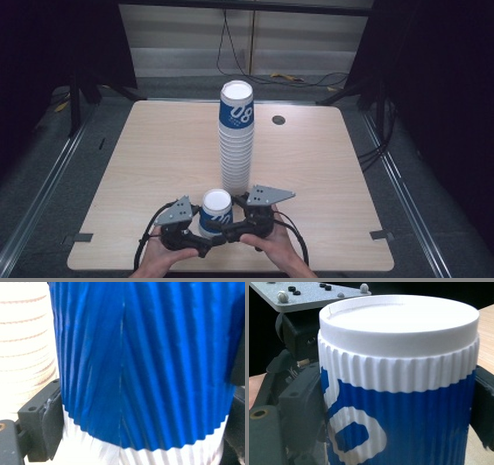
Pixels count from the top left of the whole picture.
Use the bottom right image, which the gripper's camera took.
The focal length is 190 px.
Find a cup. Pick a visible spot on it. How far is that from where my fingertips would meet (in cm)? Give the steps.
Where the fingertips would meet: at (390, 371), depth ≈ 11.2 cm
Cup: at (400, 387), depth ≈ 5.8 cm
Forward = object depth - fingertip depth = 5.8 - 11.2 = -5.4 cm
Right of the fingertips ≈ -0.1 cm
Down from the fingertips ≈ 0.2 cm
Straight-line distance = √(forward² + right² + down²) = √((-5.4)² + (-0.1)² + 0.2²) = 5.4 cm
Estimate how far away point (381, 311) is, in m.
0.08
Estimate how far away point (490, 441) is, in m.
0.07
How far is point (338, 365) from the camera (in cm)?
6.2
